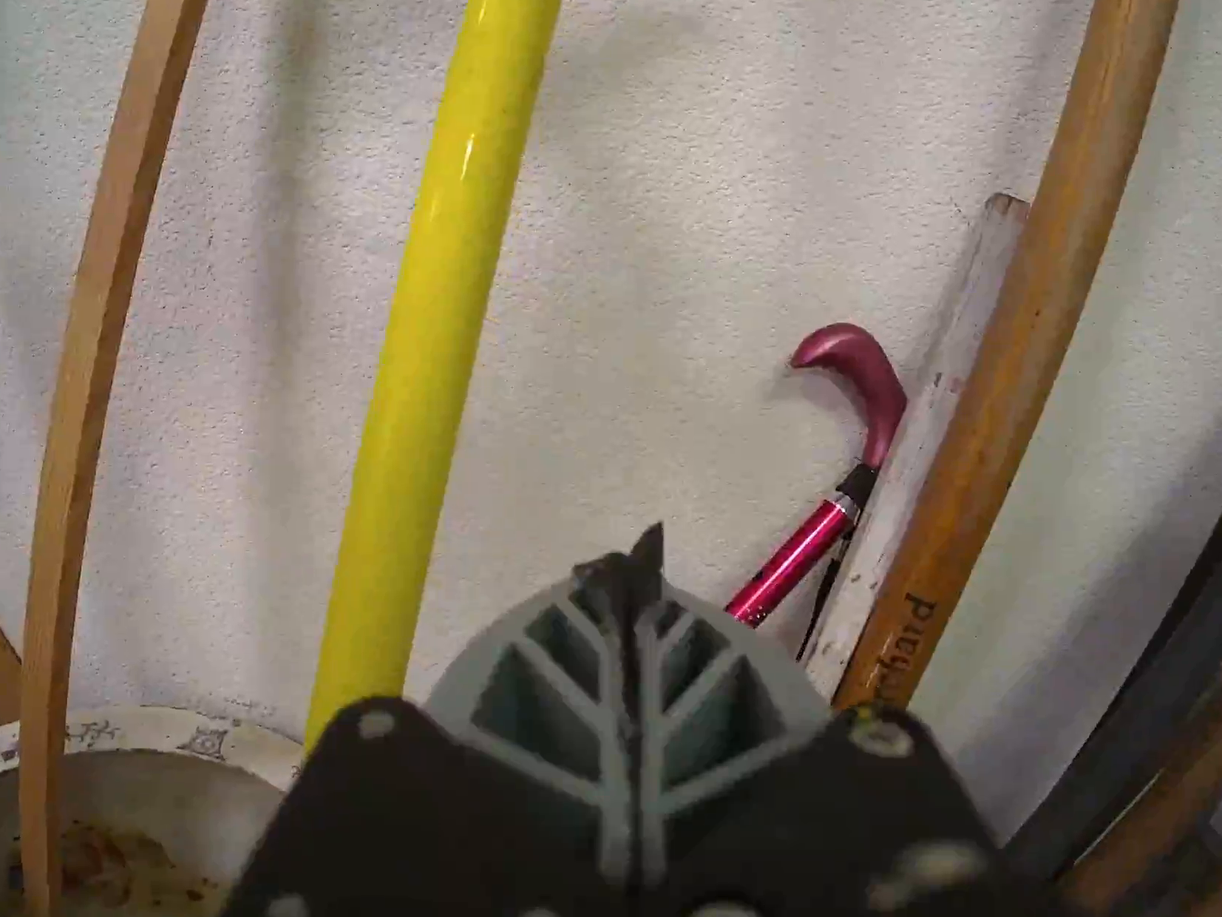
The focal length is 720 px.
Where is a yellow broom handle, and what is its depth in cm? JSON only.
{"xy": [472, 162], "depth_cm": 17.2}
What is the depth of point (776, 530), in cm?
40.7
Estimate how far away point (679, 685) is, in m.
0.095
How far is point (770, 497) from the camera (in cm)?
40.1
